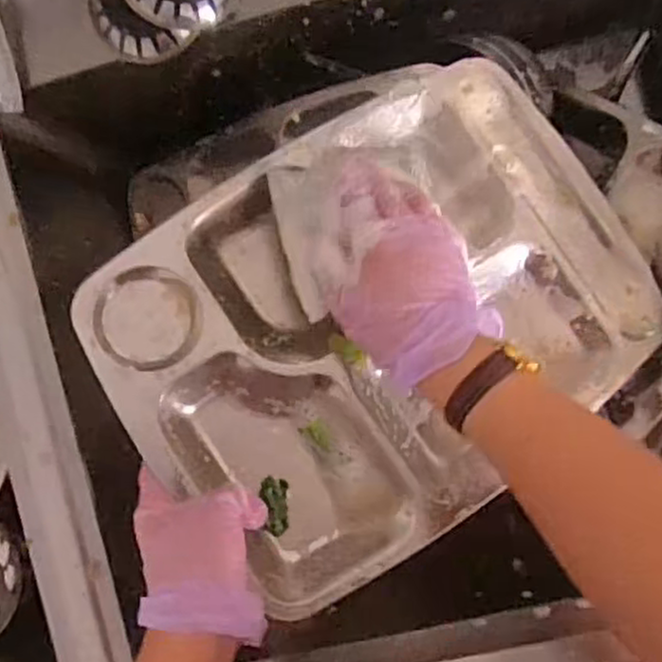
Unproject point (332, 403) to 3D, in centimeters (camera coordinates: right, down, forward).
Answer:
(0.1, 4.5, 44.8)

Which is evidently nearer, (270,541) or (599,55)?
(270,541)

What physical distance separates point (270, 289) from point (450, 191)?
14.1 cm

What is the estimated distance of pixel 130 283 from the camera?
432mm

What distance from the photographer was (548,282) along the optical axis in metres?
0.49

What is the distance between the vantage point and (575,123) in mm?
534

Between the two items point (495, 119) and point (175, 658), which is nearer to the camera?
point (175, 658)

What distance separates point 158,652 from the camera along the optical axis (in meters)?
0.36

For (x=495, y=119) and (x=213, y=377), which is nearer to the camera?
(x=213, y=377)

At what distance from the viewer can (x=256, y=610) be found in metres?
0.39

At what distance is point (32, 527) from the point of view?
1.626ft

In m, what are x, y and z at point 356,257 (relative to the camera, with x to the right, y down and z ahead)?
(0.015, -0.043, 0.422)

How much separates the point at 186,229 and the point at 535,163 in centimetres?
24.0

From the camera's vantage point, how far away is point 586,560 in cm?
34.2

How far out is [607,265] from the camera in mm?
496

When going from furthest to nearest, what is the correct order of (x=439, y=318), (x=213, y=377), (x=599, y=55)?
(x=599, y=55), (x=213, y=377), (x=439, y=318)

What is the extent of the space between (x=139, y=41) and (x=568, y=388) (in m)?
0.36

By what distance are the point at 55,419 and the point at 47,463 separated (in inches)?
1.23

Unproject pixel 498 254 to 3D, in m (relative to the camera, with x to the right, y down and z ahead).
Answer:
(0.110, -0.050, 0.476)

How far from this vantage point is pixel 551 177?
498mm

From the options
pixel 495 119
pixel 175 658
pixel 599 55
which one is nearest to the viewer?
pixel 175 658

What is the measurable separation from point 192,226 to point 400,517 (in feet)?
0.72

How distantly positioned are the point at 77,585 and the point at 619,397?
39.0 cm
